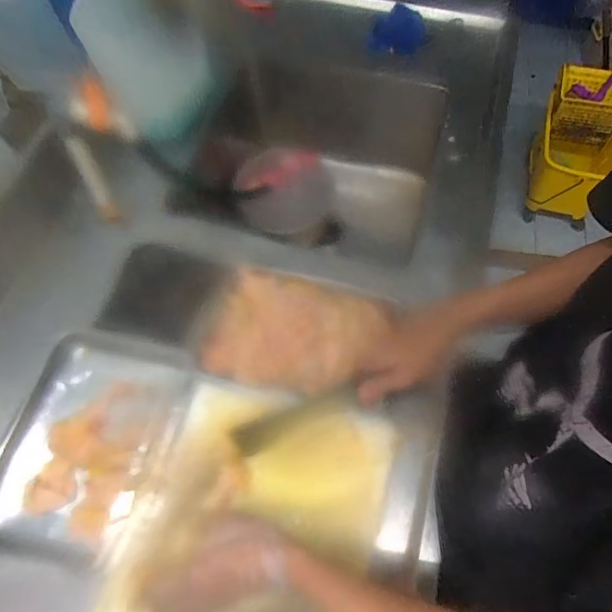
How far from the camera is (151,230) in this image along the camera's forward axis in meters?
0.809

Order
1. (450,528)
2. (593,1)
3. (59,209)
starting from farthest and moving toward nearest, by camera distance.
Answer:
(593,1) > (59,209) > (450,528)

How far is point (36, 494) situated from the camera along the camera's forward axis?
2.009ft

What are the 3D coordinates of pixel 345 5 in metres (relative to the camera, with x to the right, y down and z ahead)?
(0.100, -0.706, 1.002)

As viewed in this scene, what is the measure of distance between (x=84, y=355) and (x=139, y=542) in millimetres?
278

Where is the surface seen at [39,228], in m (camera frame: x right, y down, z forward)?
(-0.398, -0.122, 0.730)

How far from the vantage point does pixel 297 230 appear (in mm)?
938

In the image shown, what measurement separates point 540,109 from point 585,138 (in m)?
0.845

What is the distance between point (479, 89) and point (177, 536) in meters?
1.078

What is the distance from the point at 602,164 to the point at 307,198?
117.3cm

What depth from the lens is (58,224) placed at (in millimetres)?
748

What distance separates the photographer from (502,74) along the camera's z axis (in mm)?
991

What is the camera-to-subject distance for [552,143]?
4.951ft

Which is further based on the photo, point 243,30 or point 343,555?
point 243,30

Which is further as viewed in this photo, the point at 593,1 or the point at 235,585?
the point at 593,1

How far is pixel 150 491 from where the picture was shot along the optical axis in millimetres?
599

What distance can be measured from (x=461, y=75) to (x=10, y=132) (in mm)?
945

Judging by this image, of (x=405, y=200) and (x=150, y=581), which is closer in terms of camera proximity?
(x=150, y=581)

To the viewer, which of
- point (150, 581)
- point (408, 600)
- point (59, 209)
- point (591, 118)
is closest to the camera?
point (408, 600)

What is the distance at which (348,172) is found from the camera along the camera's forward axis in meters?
1.023

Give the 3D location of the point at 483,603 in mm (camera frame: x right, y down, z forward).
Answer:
(170, 278, 406)

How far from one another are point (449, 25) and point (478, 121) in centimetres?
24.1

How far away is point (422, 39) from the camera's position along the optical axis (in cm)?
90.6
